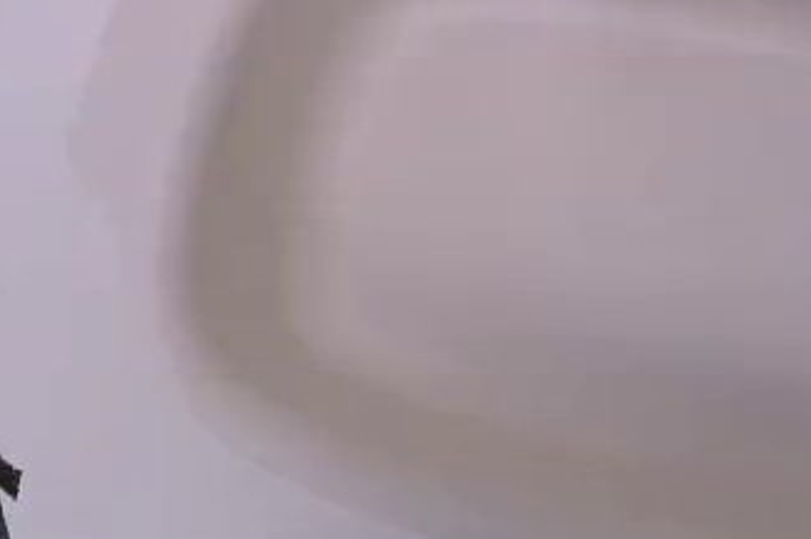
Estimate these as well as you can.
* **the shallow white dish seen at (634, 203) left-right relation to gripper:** right
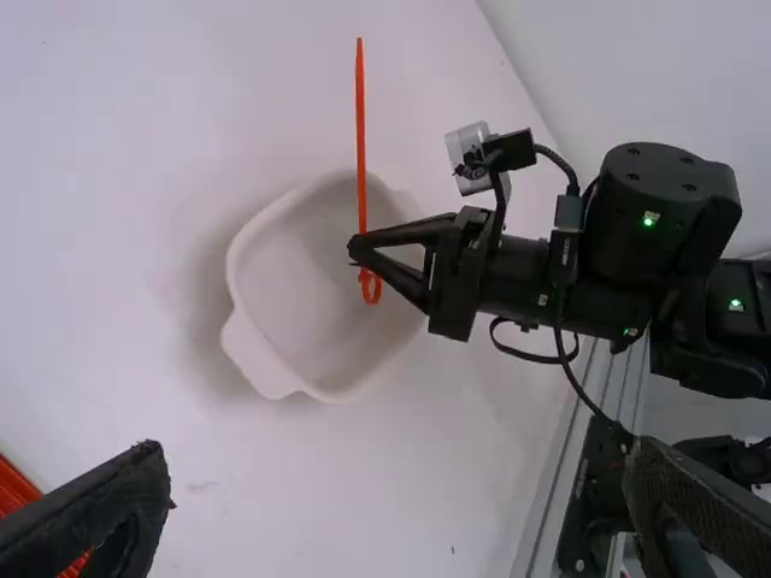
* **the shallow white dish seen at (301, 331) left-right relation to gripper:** left
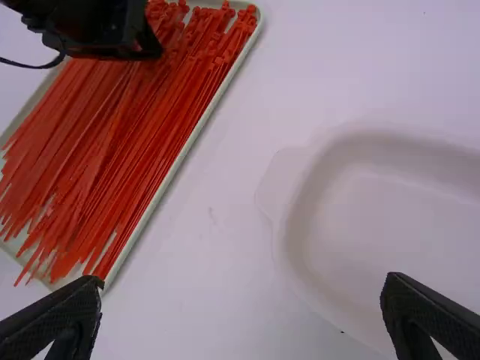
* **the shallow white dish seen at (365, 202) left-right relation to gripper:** right
